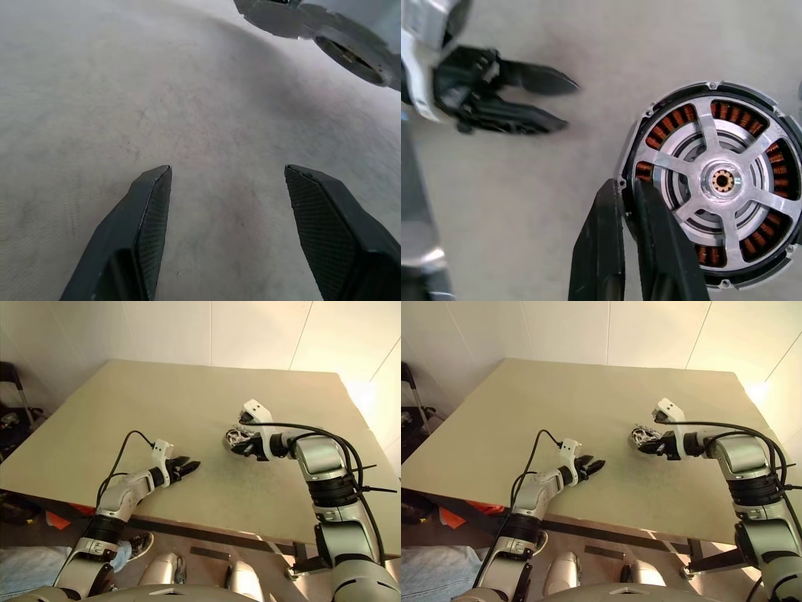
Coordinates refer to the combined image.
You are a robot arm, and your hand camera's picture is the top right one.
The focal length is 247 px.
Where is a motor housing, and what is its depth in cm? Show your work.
Position in the image: (714, 182)
Endpoints: (709, 81), (709, 288)
Span in the image = 288 - 81 = 207 px
Actual span ≈ 8.0 cm
Distance from the camera = focal length · actual span / span in the image = 247 · 8.0 / 207 = 9.5 cm
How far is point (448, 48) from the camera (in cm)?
17.3
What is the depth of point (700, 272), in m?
0.060
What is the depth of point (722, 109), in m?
0.102
